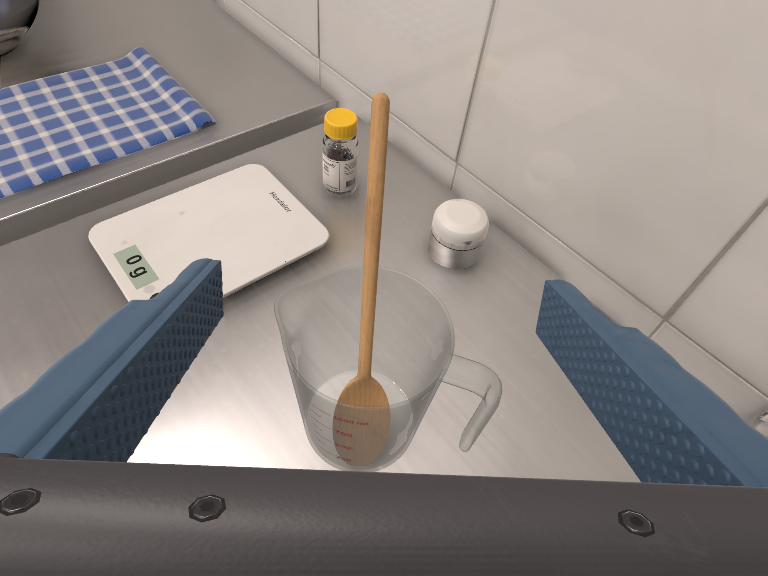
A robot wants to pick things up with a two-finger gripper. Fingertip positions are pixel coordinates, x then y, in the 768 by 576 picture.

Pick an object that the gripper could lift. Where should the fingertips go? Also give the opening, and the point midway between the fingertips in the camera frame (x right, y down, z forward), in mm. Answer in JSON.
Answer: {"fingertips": [[314, 139], [367, 142]], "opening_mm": 63, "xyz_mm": [-51, -174, 608]}

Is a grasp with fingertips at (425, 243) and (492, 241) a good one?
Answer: Yes

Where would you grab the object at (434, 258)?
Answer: [[422, 225], [493, 243]]

